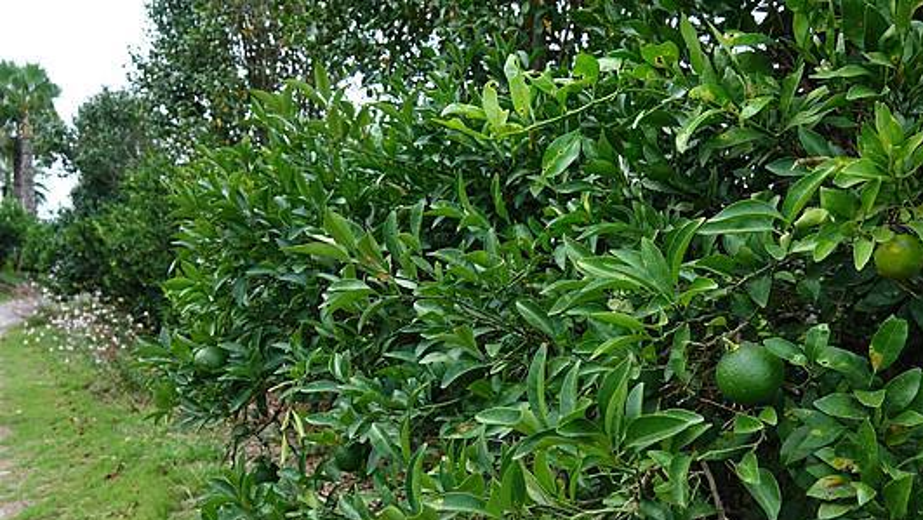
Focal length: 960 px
Quick check: width of the green citrus fruit at [750, 374]?
A. 6 cm B. 4 cm
-> A
Please tell me the depth of the green citrus fruit at [750, 374] as seen from the camera.
A. 88 cm B. 148 cm
-> A
